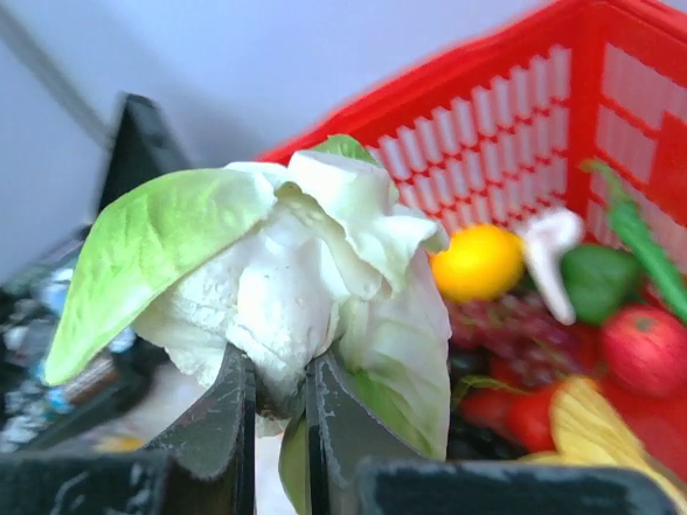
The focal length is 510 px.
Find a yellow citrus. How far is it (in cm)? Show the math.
Location: (478, 269)
Edges: (473, 227), (481, 297)
Size in pixels = √((481 - 473)² + (297 - 227)²) = 70 px
True size ≈ 6.4 cm
Depth = focal length × true size / size in pixels = 510 × 6.4 / 70 = 46.6 cm
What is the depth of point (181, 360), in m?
0.144
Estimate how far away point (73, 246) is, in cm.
74.7
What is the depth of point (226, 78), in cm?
68.9
